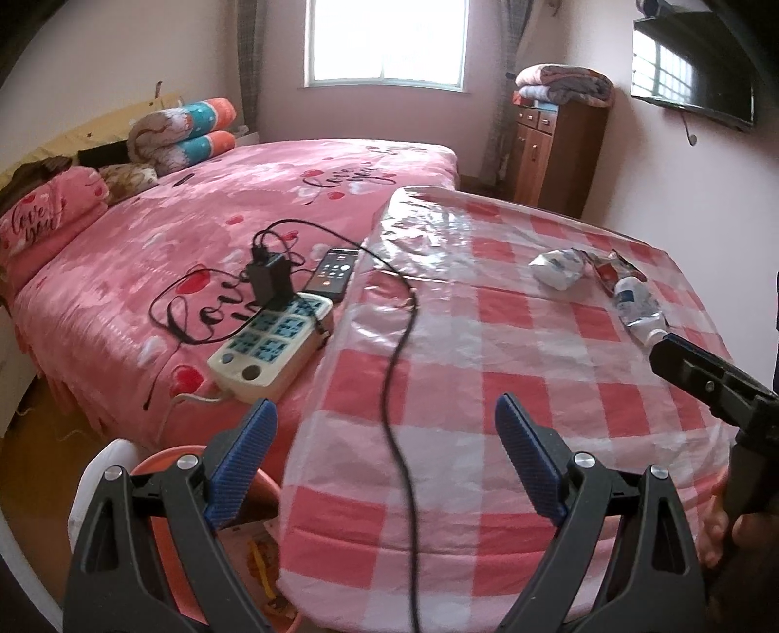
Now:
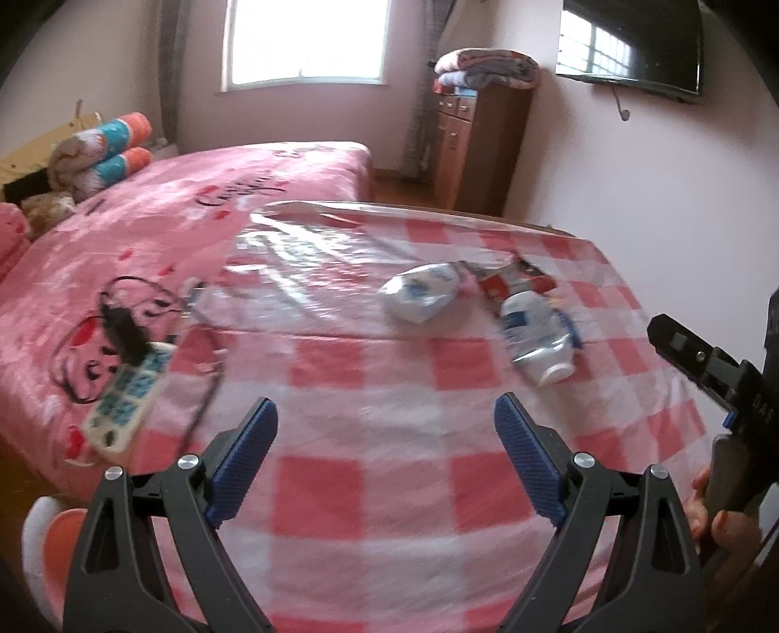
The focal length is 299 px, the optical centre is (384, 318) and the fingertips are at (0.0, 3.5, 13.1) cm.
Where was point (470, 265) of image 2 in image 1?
[588, 254]
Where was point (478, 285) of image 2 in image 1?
[595, 270]
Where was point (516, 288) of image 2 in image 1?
[623, 275]
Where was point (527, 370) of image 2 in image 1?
[635, 334]
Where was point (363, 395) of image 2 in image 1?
[535, 333]
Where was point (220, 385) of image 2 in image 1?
[418, 316]
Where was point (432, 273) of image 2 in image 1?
[565, 255]
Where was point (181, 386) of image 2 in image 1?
[378, 315]
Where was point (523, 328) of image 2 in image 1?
[631, 303]
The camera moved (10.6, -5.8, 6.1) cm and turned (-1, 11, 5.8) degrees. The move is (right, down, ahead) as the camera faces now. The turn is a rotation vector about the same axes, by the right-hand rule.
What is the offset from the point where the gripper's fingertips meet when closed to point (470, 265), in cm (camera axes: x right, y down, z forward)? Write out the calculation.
Same point in image 1: (588, 254)
Lens distortion: too large to triangulate
Depth ≈ 31.3 cm
Right of the camera ≈ 9.3 cm
Down from the camera ≈ -5.8 cm
From the fingertips = (right, down, depth) - fingertips = (9.3, -5.8, 31.3) - (0.0, 3.5, 13.1) = (9.3, -9.3, 18.2) cm
If I closed now, would that point be between the fingertips? no
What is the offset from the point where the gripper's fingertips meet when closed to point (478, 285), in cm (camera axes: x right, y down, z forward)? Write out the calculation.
Same point in image 1: (595, 270)
Lens distortion: too large to triangulate
Depth ≈ 30.2 cm
Right of the camera ≈ 9.9 cm
Down from the camera ≈ -3.4 cm
From the fingertips = (right, down, depth) - fingertips = (9.9, -3.4, 30.2) - (0.0, 3.5, 13.1) = (9.9, -6.9, 17.1) cm
If I closed now, would that point be between the fingertips? no
